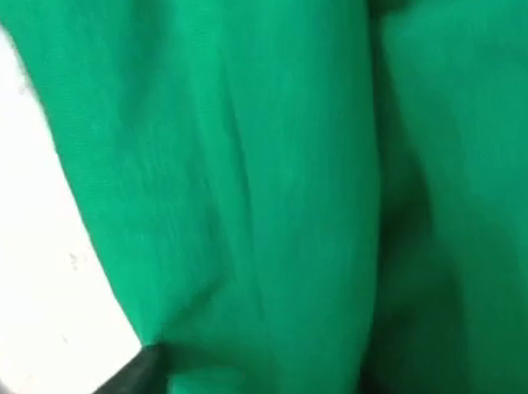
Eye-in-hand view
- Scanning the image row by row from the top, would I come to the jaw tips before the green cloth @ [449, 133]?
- No.
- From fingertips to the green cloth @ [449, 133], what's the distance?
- Approx. 72 millimetres.
